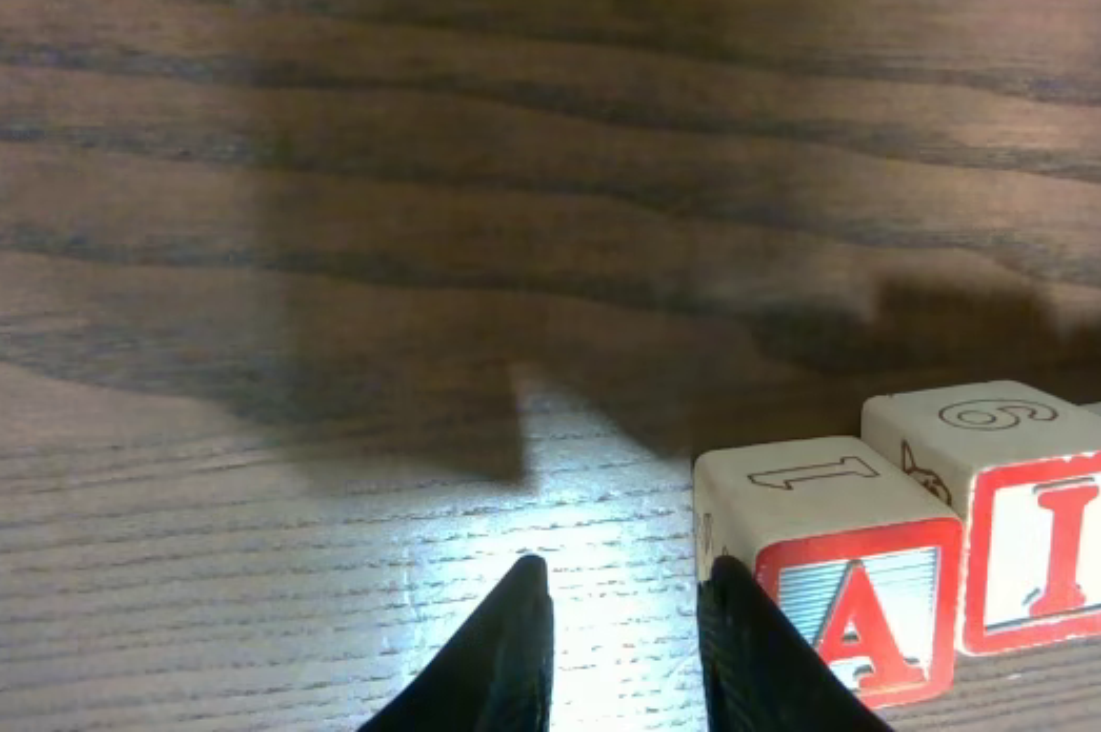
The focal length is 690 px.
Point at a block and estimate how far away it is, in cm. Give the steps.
Pixel: (843, 539)
Edge pixels: (707, 454), (952, 639)
Apparent span = √((952 − 707)² + (639 − 454)²) = 307 px
Physical span ≈ 4.2 cm
Distance from the camera = focal length × physical span ÷ apparent span = 690 × 4.2 ÷ 307 = 9.4 cm
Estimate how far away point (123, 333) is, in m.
0.094
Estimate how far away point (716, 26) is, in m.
0.098
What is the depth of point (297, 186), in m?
0.094
